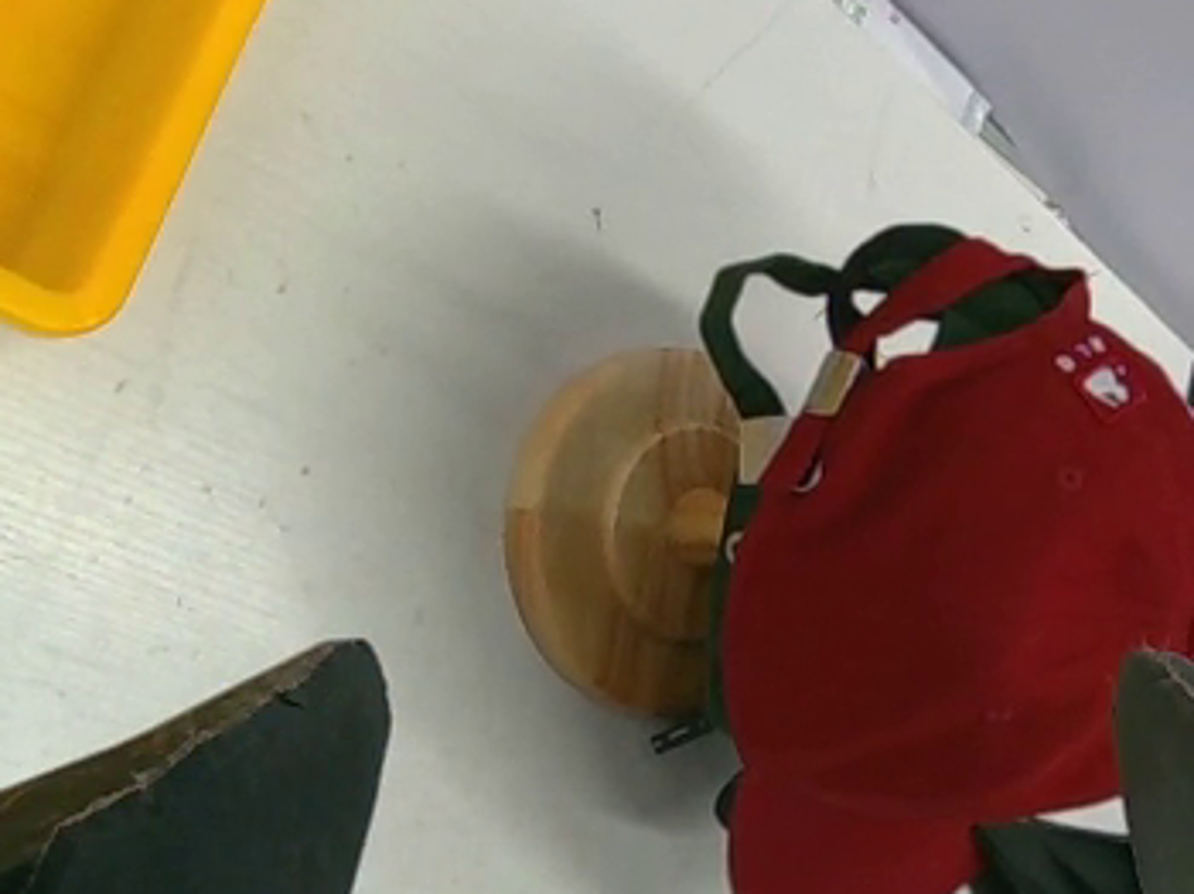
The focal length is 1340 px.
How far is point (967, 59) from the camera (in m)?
0.720
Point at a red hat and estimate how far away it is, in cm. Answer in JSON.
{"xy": [991, 516], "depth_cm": 37.5}
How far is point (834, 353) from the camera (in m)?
0.393
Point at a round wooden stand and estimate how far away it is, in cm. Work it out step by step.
Pixel: (625, 465)
Opposite edges: (592, 693), (639, 351)
Size in the image = √((639 − 592)² + (693 − 351)²) = 345 px
Real size ≈ 14.1 cm
Distance = focal length × real size / size in the image = 1340 × 14.1 / 345 = 54.8 cm
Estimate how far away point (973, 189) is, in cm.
73.3
